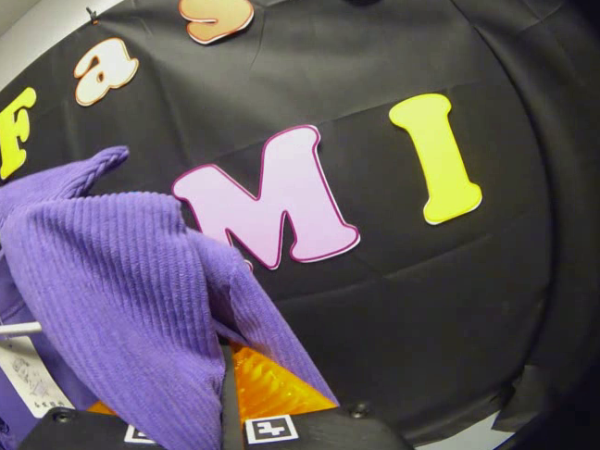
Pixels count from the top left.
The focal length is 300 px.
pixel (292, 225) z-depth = 60.4 centimeters.
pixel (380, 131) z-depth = 57.6 centimeters.
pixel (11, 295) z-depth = 11.9 centimeters.
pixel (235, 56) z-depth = 58.4 centimeters.
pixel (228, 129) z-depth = 59.7 centimeters.
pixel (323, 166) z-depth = 58.9 centimeters.
